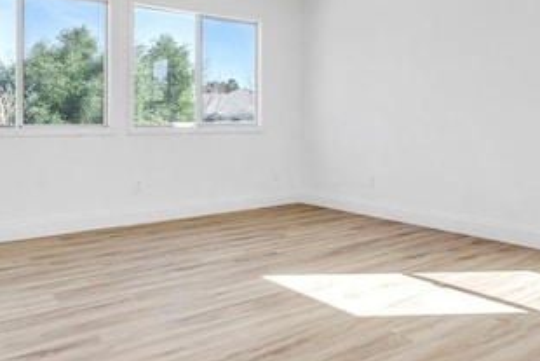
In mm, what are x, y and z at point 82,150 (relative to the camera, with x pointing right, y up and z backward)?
(-1759, 286, -4719)

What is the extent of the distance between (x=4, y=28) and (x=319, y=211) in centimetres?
369

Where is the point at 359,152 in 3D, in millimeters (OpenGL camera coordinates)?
(990, 328, -5732)

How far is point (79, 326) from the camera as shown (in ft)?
8.64

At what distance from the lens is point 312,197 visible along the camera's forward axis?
20.9 ft

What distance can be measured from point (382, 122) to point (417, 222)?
1088 millimetres

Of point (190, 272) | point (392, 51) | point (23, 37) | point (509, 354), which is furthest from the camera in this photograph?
point (392, 51)

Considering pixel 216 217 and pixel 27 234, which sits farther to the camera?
pixel 216 217

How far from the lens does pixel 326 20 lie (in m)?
5.95

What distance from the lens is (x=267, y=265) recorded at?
375cm

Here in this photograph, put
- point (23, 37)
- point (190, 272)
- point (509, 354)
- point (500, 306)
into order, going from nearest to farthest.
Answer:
point (509, 354) < point (500, 306) < point (190, 272) < point (23, 37)

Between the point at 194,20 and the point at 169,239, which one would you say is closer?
the point at 169,239

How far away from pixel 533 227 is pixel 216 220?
2876 mm

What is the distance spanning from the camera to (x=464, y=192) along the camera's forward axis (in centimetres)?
477

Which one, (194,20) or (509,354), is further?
(194,20)

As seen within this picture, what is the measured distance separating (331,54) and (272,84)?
0.79 m

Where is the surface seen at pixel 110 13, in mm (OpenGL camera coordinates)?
(-1551, 1626, -4749)

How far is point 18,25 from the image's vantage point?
4291 mm

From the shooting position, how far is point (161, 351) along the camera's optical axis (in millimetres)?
2394

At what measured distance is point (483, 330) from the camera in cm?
267

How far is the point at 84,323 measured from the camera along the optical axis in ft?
8.78

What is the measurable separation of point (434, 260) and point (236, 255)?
4.83ft

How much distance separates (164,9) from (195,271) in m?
2.92
